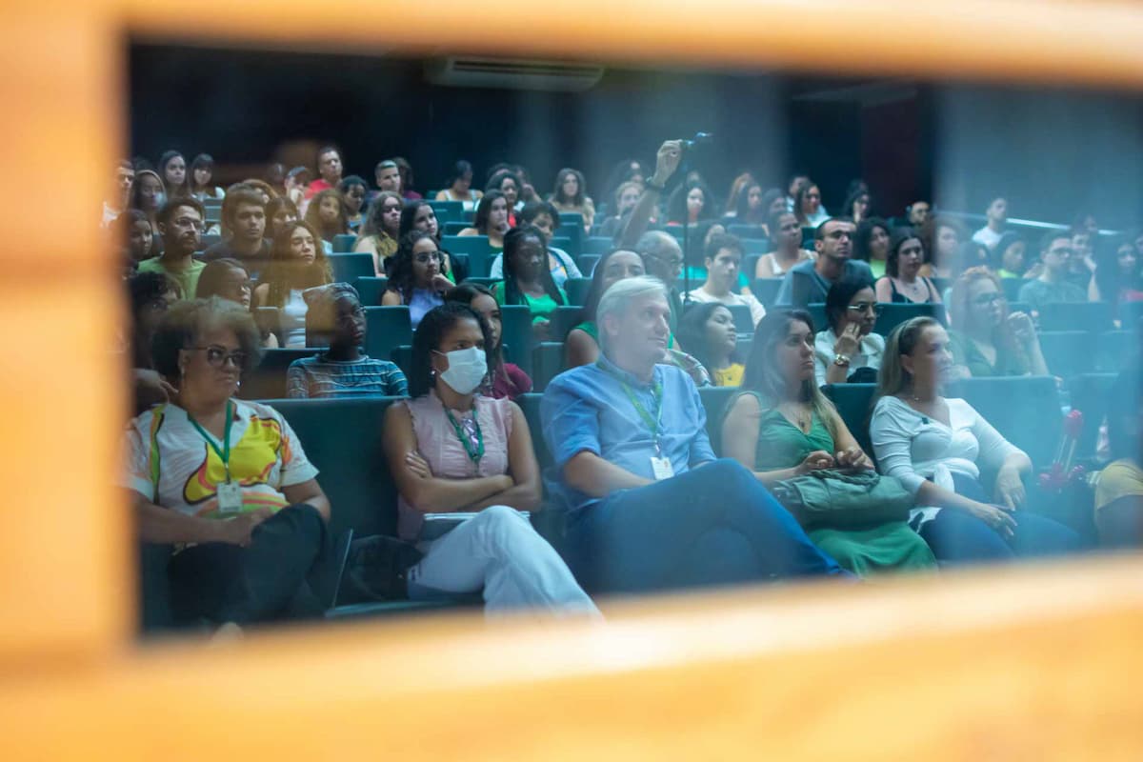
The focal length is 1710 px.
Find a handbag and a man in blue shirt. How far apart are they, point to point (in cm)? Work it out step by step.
Handbag: at (844, 498), depth ≈ 495.2 cm
Man in blue shirt: at (655, 469), depth ≈ 484.0 cm
Gap across the image ≈ 55.8 cm
Depth gap = 495.2 − 484.0 = 11.2 cm
Distance = √(gap across the image² + depth gap²) = √(55.8² + 11.2²) = 56.9 cm
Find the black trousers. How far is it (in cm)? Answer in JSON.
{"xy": [255, 572], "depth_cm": 411.4}
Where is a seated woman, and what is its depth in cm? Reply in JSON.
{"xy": [225, 481], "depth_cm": 439.4}
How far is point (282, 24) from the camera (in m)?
2.195
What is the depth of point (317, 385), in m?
5.270
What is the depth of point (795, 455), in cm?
505.6
